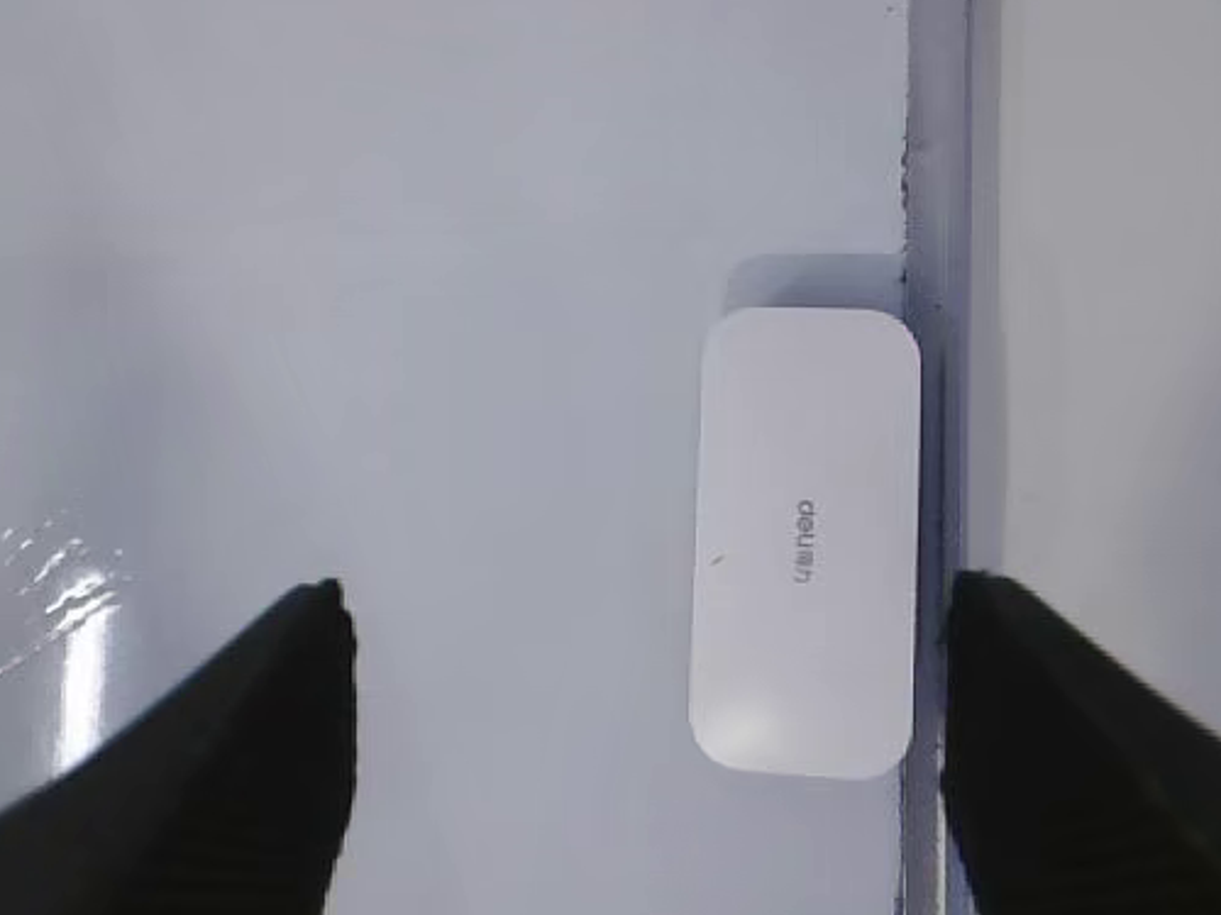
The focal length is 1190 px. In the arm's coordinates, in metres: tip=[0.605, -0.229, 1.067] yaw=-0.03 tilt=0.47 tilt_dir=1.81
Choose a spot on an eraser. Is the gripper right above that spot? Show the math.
Eraser: at (809, 545)
Where the gripper would land: (731, 510)
Error right in the picture ≈ 0.021 m
Error up in the picture ≈ -0.009 m
Picture right, in the arm's axes = (cos(yaw), sin(yaw)) = (cos(-0.03), sin(-0.03)) = (1.000, -0.030)
Picture up, in the arm's axes = (-sin(yaw), cos(yaw)) = (0.030, 1.000)
Move = error right · picture right + error up · picture up = 0.021 · (1.000, -0.030) + (-0.009) · (0.030, 1.000) = (0.021, -0.010) m
Target = tip + move = (0.605, -0.229) + (0.021, -0.010) = (0.626, -0.239) m
Distance to move = √(0.021² + (-0.010)²) = 0.023 m
Lined up (within 0.02 m)? 0.023 ≥ 0.02, so no
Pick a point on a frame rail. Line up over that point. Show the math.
Frame rail: at (936, 230)
Where the gripper would land: (731, 510)
Error right in the picture ≈ 0.061 m
Error up in the picture ≈ 0.082 m
Picture right, in the arm's axes = (cos(yaw), sin(yaw)) = (cos(-0.03), sin(-0.03)) = (1.000, -0.030)
Picture up, in the arm's axes = (-sin(yaw), cos(yaw)) = (0.030, 1.000)
Move = error right · picture right + error up · picture up = 0.061 · (1.000, -0.030) + 0.082 · (0.030, 1.000) = (0.063, 0.080) m
Target = tip + move = (0.605, -0.229) + (0.063, 0.080) = (0.668, -0.149) m
Distance to move = √(0.063² + 0.080²) = 0.102 m
Already lined up (within 0.02 m)? 0.102 ≥ 0.02, so no
